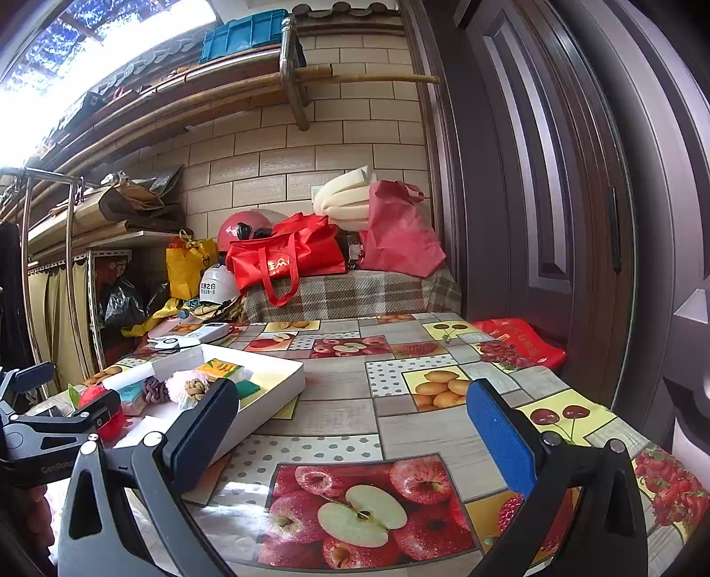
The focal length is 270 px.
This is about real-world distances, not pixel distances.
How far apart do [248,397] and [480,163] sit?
97.1cm

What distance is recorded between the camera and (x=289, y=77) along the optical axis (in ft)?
2.199

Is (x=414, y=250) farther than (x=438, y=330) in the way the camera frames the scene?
Yes

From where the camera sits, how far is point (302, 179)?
3.831 ft

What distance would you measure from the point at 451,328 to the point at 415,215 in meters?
0.434

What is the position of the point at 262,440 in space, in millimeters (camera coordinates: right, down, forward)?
(-100, 157, 270)

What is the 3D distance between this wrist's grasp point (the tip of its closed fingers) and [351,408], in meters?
0.237

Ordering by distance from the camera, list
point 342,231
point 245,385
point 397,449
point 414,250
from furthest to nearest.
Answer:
point 342,231 > point 414,250 > point 245,385 > point 397,449

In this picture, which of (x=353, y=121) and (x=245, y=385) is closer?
(x=245, y=385)

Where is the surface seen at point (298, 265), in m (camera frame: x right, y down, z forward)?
(-0.169, -0.114, 0.854)

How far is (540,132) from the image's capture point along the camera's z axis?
548 mm

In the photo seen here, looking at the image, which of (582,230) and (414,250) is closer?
(582,230)

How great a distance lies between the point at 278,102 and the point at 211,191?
551mm

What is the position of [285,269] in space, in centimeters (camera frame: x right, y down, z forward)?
(-21.3, -10.1, 85.6)

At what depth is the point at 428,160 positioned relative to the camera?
1.103 metres

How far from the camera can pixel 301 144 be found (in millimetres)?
1140

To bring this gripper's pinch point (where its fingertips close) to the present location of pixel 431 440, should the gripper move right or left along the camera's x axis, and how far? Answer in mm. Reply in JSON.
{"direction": "right", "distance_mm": 85}

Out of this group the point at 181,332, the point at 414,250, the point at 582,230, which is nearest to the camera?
the point at 582,230

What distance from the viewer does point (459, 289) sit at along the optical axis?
2.863ft

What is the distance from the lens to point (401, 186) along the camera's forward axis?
96.6 centimetres

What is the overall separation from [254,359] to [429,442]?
298 mm

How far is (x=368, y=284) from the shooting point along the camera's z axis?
888 mm

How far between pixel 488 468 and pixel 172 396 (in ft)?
1.292

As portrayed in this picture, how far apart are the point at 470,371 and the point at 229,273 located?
0.928 m

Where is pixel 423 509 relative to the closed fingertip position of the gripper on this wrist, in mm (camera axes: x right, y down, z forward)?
(56, 129, 37)

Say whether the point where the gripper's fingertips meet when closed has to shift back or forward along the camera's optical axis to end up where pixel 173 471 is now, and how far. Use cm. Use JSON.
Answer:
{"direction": "back", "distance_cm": 7.5}

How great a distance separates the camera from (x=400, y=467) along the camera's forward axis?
22.1 cm
